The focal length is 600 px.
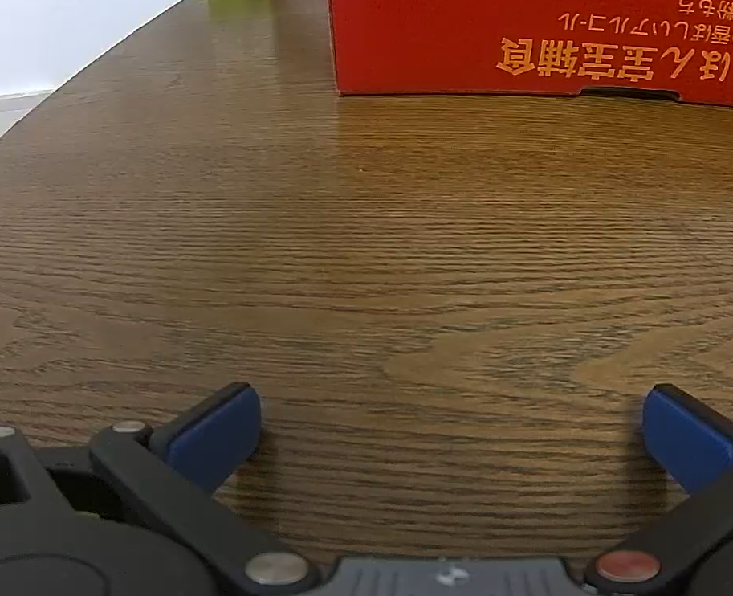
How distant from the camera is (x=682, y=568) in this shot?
57 mm

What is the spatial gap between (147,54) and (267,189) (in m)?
0.25

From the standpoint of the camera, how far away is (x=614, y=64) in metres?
0.28

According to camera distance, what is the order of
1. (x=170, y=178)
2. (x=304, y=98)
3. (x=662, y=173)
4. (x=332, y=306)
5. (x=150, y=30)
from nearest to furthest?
(x=332, y=306)
(x=662, y=173)
(x=170, y=178)
(x=304, y=98)
(x=150, y=30)

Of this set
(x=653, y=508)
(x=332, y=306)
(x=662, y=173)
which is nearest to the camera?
(x=653, y=508)

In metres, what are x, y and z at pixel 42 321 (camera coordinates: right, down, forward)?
(-0.121, 0.011, 0.201)

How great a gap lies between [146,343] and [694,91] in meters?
0.30

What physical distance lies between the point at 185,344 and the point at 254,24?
0.34 meters

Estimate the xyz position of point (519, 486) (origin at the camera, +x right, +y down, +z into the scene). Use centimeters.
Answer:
(3.7, 4.7, 14.1)

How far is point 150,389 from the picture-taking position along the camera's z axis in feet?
0.57

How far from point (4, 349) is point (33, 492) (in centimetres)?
14.5

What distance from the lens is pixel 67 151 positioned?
302 mm

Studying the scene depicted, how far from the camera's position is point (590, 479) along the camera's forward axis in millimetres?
139

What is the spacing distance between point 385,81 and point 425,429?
20.9 cm

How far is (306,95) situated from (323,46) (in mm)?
83

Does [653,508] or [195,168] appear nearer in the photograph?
[653,508]

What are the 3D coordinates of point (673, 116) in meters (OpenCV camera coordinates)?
(0.161, -0.095, 0.277)

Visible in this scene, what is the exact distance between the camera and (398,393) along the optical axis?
0.547 ft

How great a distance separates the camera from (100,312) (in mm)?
203

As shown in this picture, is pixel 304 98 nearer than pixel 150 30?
Yes

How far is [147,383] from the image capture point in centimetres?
17.7

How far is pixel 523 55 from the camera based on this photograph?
281mm
